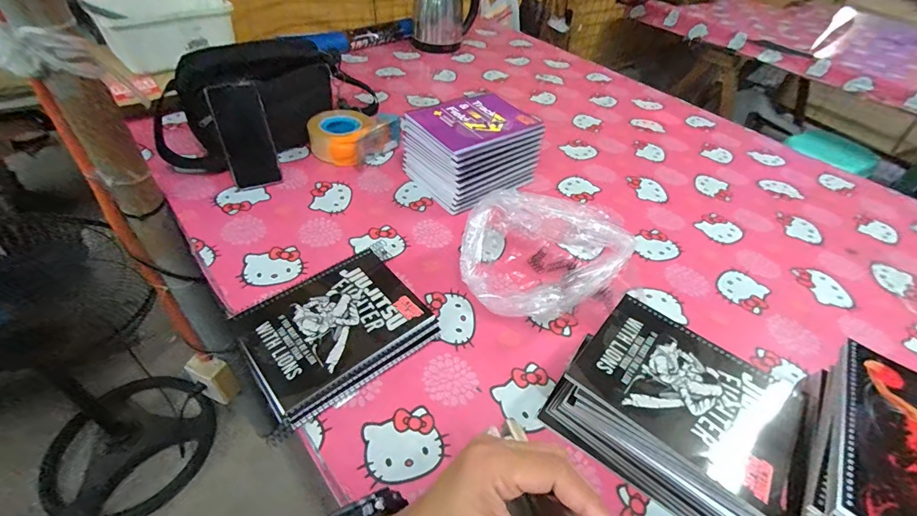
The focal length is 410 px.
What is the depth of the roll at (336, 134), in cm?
78.4
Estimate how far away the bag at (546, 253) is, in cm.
56.2
